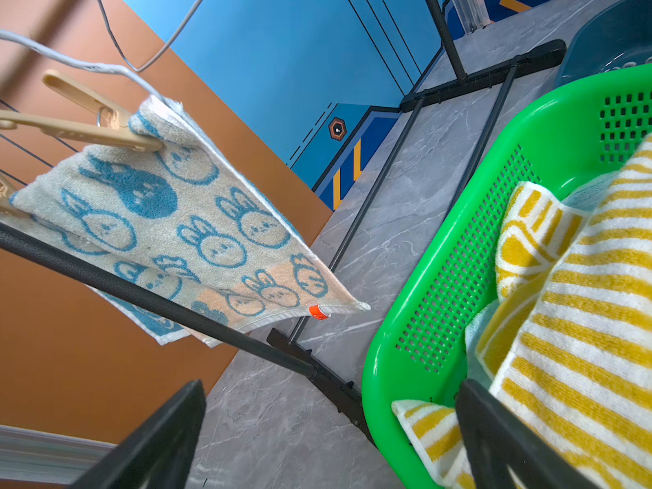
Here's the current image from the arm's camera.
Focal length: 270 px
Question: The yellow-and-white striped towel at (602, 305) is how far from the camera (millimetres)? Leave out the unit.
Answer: 143

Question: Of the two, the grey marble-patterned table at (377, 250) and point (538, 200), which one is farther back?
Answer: grey marble-patterned table at (377, 250)

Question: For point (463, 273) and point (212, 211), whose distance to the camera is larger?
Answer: point (463, 273)

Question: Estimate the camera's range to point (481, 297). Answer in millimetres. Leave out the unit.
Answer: 300

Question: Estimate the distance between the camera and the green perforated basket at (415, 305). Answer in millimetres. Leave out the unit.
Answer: 269

